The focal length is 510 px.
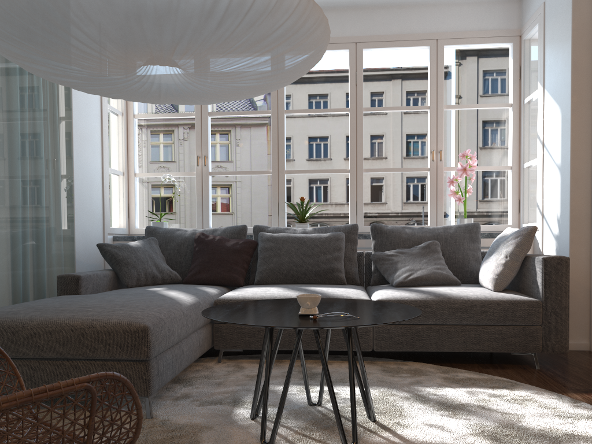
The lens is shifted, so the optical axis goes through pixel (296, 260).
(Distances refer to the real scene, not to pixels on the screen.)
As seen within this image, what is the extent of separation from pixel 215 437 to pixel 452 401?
1091 millimetres

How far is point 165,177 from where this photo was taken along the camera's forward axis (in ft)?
14.6

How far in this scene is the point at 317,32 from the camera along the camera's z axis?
6.71 feet

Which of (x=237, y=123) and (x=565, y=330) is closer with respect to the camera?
(x=565, y=330)

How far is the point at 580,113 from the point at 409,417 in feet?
8.27

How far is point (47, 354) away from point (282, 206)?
272cm

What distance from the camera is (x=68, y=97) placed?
3.65 metres

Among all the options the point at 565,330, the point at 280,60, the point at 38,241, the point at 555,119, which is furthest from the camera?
the point at 555,119

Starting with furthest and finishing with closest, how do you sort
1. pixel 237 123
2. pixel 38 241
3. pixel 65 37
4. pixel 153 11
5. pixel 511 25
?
1. pixel 237 123
2. pixel 511 25
3. pixel 38 241
4. pixel 65 37
5. pixel 153 11

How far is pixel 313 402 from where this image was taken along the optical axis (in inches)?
91.4

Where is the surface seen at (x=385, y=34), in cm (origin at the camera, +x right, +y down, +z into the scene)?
(78, -195, 442)

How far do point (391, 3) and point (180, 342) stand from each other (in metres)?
3.50

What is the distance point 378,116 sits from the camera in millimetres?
57101

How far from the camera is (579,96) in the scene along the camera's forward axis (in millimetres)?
3395

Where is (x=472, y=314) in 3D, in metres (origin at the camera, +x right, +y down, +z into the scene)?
(1.01, 0.31, 2.93)

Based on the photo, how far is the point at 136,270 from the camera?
11.6 feet

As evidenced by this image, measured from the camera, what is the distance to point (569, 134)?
3.42m

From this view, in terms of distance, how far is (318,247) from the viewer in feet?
12.2

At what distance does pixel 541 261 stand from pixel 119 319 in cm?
229

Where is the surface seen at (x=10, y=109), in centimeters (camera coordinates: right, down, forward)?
(-168, -89, 301)

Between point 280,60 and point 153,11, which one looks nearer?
point 153,11

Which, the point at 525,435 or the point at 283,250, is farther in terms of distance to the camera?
the point at 283,250

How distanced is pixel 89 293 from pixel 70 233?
70cm
